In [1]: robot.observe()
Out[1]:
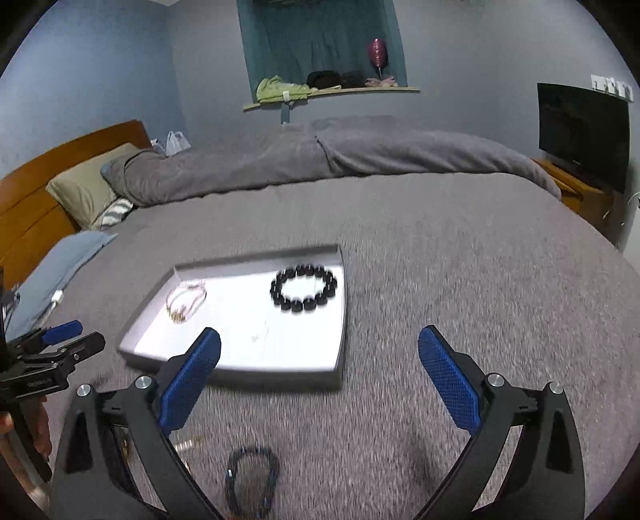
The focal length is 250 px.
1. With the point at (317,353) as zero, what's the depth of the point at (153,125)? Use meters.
1.270 m
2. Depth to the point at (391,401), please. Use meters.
0.171 m
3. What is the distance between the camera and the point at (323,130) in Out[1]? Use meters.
1.044 m
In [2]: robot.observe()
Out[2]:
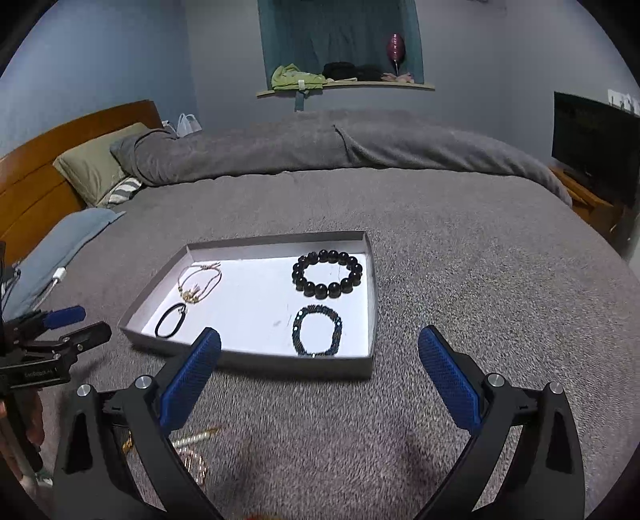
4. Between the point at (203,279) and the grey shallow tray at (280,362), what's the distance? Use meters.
0.216 m
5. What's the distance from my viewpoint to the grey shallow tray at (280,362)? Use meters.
0.185 m
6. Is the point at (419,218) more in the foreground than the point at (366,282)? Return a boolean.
False
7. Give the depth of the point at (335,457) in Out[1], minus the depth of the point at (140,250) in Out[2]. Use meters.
-0.308 m
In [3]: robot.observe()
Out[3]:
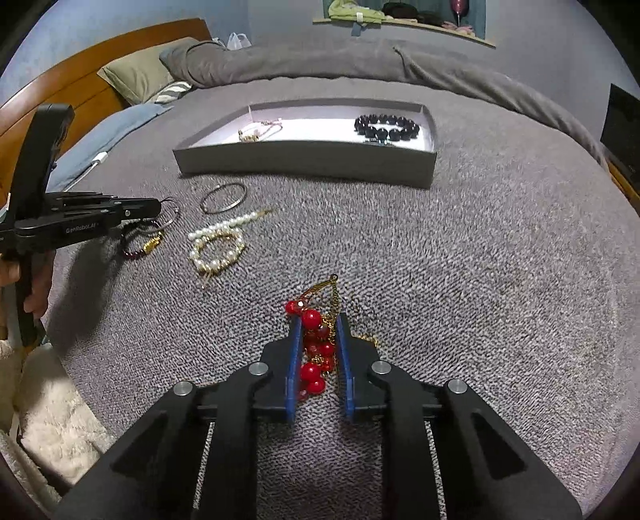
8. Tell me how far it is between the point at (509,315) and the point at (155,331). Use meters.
0.216 m
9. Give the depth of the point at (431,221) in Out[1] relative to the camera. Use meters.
0.409 m
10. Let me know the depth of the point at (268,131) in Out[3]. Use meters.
0.327 m
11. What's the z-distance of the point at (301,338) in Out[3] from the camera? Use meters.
0.102 m
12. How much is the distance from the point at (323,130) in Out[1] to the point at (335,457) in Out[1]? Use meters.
1.184 m
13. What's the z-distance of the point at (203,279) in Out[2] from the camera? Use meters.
0.339 m
